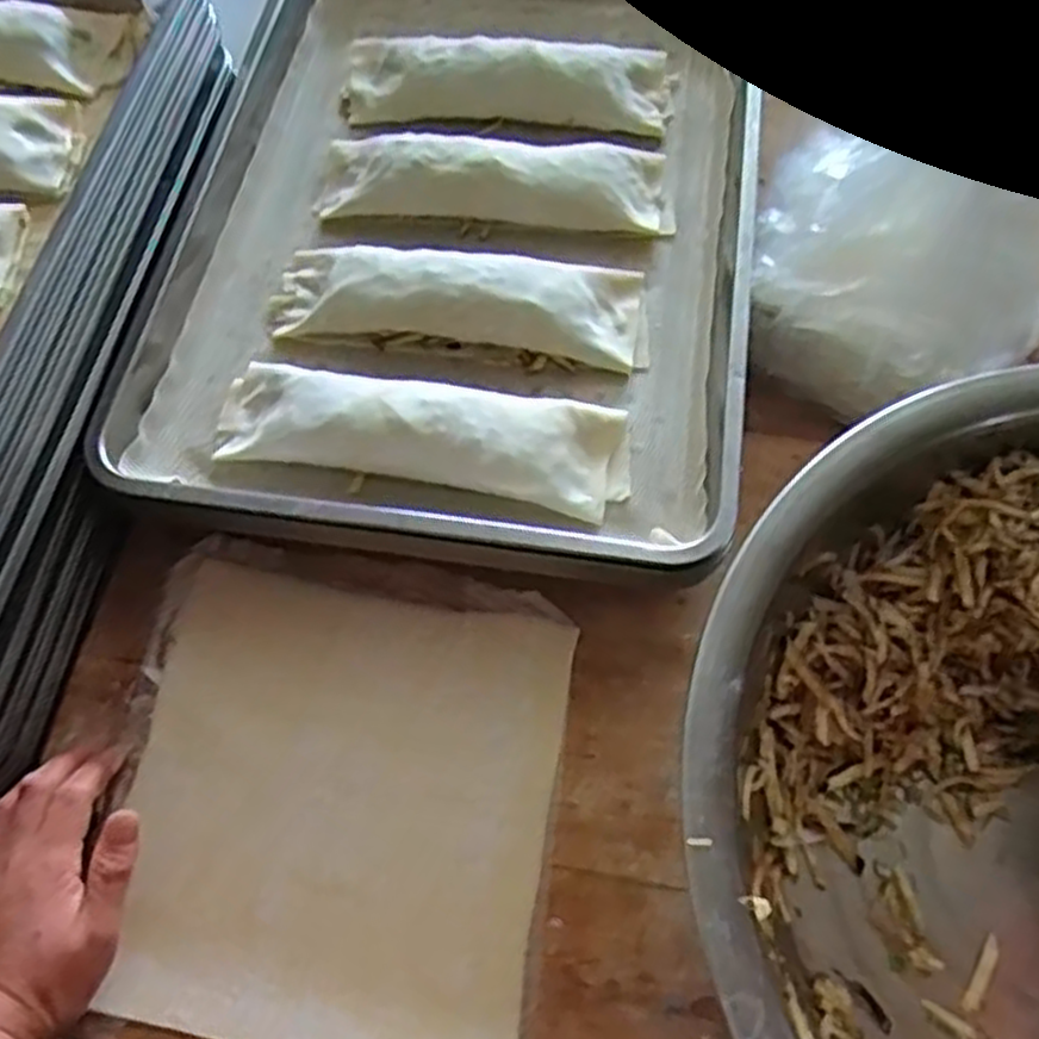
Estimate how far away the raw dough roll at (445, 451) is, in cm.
58.3
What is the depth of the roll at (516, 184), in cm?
68.0
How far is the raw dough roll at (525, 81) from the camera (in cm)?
73.0
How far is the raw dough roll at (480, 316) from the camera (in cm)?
63.2
